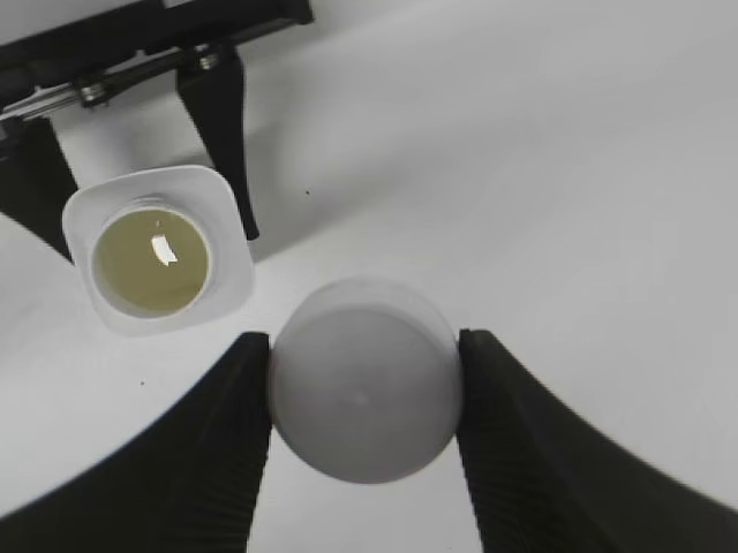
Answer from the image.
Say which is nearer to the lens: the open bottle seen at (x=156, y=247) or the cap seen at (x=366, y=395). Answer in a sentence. The closer one is the cap.
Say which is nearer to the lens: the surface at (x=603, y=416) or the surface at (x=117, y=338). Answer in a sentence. The closer one is the surface at (x=117, y=338).
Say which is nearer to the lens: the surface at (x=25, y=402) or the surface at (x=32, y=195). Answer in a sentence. The closer one is the surface at (x=32, y=195).
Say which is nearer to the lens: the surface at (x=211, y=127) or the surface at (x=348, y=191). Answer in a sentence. The closer one is the surface at (x=211, y=127).
